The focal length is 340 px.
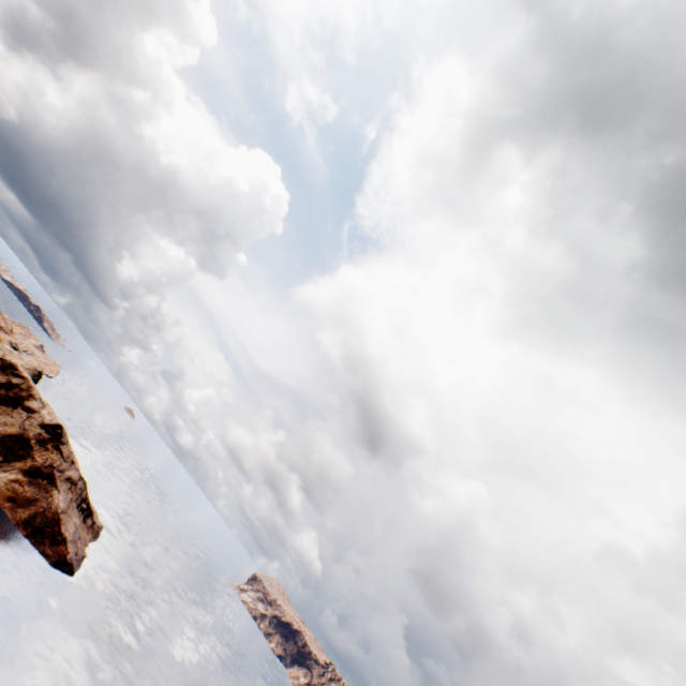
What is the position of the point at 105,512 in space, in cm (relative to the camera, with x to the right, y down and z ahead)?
(-5507, 3941, 7956)

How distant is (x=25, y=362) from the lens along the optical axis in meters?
59.1

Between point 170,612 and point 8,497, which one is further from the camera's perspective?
point 170,612

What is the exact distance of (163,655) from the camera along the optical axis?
58.8 metres

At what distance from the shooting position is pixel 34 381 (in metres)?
60.1

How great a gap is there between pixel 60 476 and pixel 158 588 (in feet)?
138

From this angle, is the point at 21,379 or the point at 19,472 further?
the point at 21,379

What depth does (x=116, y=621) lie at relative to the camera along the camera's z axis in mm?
52938

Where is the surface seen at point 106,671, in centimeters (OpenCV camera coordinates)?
(-2976, 4137, 4319)

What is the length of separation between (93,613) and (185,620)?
3932 cm

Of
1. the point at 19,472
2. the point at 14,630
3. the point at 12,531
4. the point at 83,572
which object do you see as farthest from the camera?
the point at 83,572

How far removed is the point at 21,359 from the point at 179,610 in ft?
214

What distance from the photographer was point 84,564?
5575 cm

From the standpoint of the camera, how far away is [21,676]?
106ft

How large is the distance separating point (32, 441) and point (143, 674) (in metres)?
37.9

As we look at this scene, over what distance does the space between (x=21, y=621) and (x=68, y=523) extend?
53.7ft

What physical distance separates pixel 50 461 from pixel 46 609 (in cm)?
2026

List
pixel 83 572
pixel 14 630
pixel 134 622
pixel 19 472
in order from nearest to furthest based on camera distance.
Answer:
pixel 14 630 → pixel 19 472 → pixel 83 572 → pixel 134 622

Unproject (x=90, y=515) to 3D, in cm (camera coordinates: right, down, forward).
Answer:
(-4694, 3199, 6378)

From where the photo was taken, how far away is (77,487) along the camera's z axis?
57.1 m

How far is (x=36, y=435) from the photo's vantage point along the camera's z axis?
52781 millimetres

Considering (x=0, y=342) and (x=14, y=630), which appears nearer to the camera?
(x=14, y=630)

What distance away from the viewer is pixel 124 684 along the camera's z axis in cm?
4466
